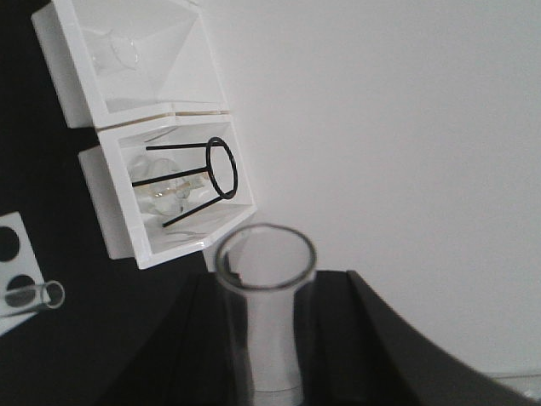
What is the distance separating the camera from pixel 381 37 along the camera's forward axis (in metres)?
0.561

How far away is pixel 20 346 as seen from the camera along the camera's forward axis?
1.273ft

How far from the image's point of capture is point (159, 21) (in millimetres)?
585

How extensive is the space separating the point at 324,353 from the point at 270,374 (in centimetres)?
2.0

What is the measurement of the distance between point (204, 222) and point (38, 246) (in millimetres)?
216

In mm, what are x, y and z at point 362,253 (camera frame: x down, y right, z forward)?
(75, 137, 632)

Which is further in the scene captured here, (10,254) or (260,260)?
(10,254)

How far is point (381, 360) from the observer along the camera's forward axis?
0.253ft

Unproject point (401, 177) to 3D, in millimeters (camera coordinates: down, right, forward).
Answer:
(-36, 185, 595)

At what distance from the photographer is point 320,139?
1.999 feet

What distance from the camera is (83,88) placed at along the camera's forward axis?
0.430m

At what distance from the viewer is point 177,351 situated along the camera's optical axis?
8.5 cm

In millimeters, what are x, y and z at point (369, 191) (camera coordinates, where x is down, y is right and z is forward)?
(-16, 143, 610)

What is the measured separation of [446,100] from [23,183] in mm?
511

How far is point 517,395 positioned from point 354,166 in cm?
55.4

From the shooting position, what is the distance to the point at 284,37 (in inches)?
23.22

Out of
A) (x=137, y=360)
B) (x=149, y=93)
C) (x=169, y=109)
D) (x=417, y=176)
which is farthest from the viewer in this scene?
(x=149, y=93)

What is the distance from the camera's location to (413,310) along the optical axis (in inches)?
24.93

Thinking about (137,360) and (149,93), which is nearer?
(137,360)

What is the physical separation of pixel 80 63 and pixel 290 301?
0.432 meters

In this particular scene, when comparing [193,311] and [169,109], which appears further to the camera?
[169,109]

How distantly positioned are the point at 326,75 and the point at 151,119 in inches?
10.09

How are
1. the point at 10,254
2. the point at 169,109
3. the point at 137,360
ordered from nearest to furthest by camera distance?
the point at 137,360 < the point at 10,254 < the point at 169,109
